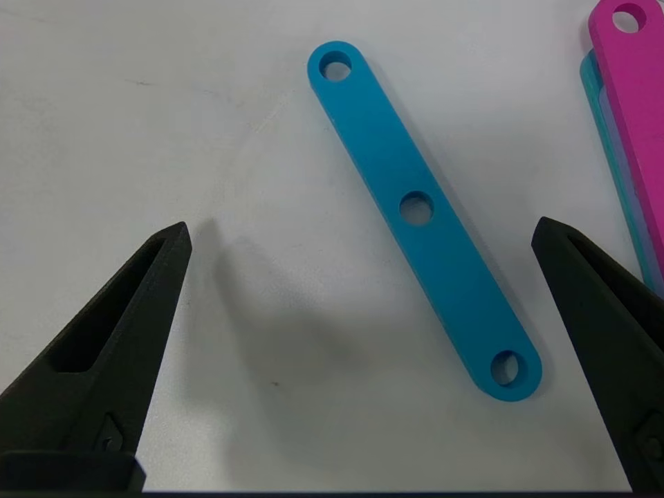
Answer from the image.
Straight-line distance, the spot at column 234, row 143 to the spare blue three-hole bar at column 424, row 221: 6.4 cm.
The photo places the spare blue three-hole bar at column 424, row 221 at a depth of 13.2 cm.
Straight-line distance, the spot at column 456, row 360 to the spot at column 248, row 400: 6.1 cm.
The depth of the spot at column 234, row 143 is 14.3 cm.
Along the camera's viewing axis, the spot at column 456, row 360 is 12.8 cm out.
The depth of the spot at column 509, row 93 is 14.2 cm.
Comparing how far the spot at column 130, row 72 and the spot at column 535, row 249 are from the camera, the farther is the spot at column 130, row 72.
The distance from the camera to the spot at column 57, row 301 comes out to 13.6 cm.
